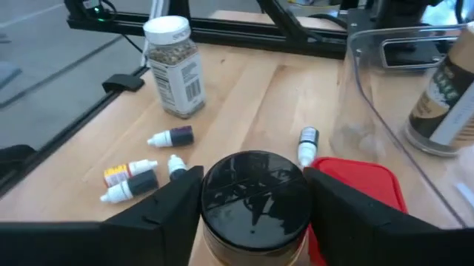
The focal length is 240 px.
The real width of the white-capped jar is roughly 2.1 inches.
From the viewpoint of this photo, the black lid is 3.6 inches away.
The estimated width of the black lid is 1.6 inches.
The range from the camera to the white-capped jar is 10.0 inches.
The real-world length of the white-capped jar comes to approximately 4.4 inches.
